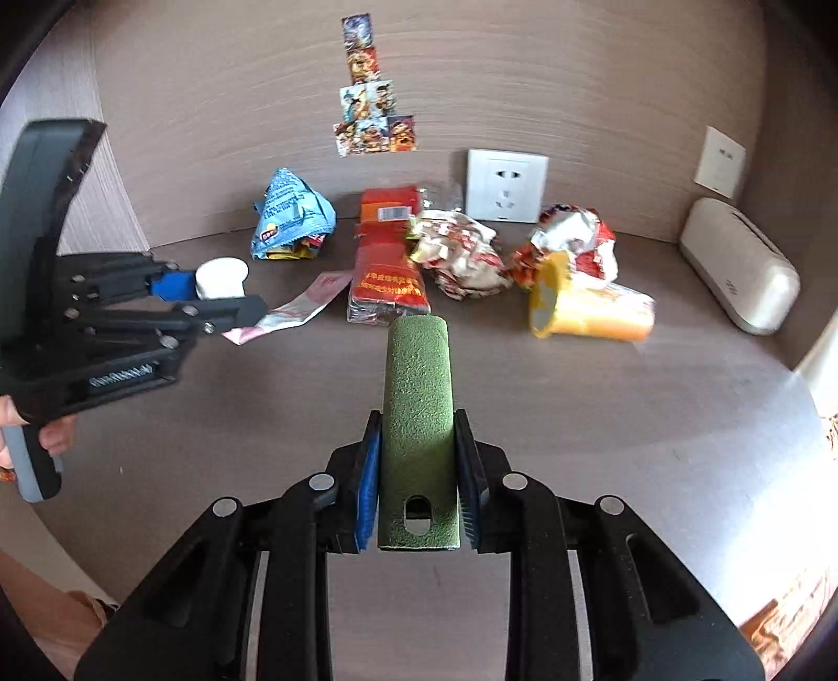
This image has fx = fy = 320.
A gripper closing on the green foam-covered tube at x=418, y=398 needs an opening of about 0.024 metres.
Measured from the camera, the blue snack bag at x=291, y=215 is 0.269 metres away.
From the lens, the red packet at x=388, y=267 is about 0.229 metres away.
The tipped yellow cup at x=587, y=304 has a depth from the camera of 0.194 metres.
In this image, the depth of the green foam-covered tube at x=418, y=398 is roughly 0.110 metres.
The 3D distance between the green foam-covered tube at x=418, y=398 and the blue snack bag at x=291, y=215 comes to 0.243 metres.
